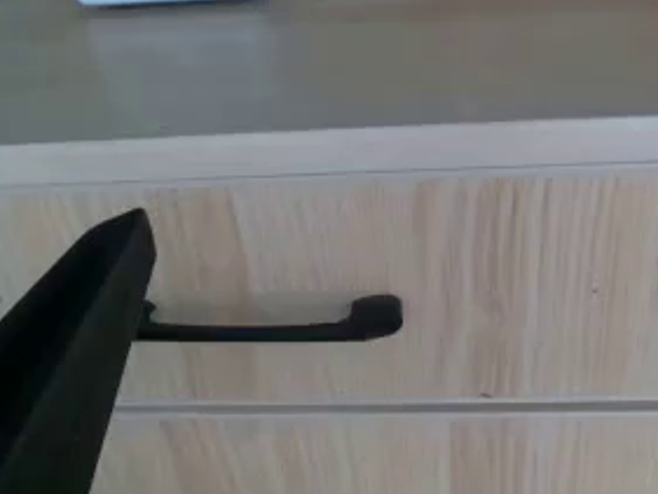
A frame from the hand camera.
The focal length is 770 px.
Prompt: what depth is pixel (x=485, y=80) at
Answer in a sentence.
Response: The distance between the lens and pixel (x=485, y=80) is 301 mm.

Prompt: 200 mm — is pixel (x=268, y=136) closer than that to the camera?
Response: No.

Prompt: What is the depth value of pixel (x=478, y=296)? Answer in a sentence.
Response: The camera sees pixel (x=478, y=296) at a depth of 315 mm.

Prompt: i need the depth for the drawer handle at (x=268, y=324)
Answer in a sentence.
Response: From where the picture was taken, the drawer handle at (x=268, y=324) is about 334 mm away.

